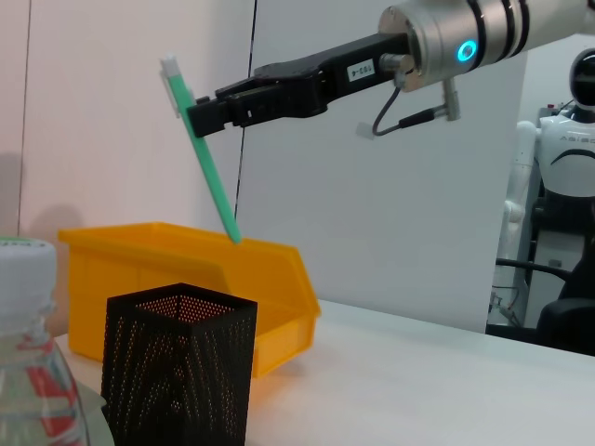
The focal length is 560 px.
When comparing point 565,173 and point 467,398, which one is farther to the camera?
point 565,173

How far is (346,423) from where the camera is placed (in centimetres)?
46.4

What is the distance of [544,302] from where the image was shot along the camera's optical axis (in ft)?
7.748

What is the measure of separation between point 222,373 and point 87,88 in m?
0.379

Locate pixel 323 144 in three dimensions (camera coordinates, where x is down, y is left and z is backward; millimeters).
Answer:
(-120, -47, -841)

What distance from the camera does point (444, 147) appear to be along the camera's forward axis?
0.781 meters

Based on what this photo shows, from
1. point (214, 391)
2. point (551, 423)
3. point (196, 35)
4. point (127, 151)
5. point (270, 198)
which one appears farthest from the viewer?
point (270, 198)

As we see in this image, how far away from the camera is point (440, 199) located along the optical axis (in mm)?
791

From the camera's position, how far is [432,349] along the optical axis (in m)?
0.672

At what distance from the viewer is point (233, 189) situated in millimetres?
890

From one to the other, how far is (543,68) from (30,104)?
2.296 meters

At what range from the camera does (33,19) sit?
1.741ft

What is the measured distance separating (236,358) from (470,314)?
0.511 metres

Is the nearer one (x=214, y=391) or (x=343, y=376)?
(x=214, y=391)

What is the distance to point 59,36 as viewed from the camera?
0.560m

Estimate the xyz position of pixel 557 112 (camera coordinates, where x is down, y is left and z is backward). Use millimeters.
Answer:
(-433, -1025, -2202)

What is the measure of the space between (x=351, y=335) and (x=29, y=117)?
0.429m

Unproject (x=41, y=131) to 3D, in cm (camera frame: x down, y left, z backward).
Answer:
(-9.2, 24.4, -55.9)

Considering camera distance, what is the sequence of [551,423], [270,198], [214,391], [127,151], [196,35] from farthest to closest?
[270,198], [196,35], [127,151], [551,423], [214,391]

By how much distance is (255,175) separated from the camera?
0.885 metres

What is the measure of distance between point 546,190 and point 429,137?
1.646m

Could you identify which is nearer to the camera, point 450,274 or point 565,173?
point 450,274

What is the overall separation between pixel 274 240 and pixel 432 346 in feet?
0.999
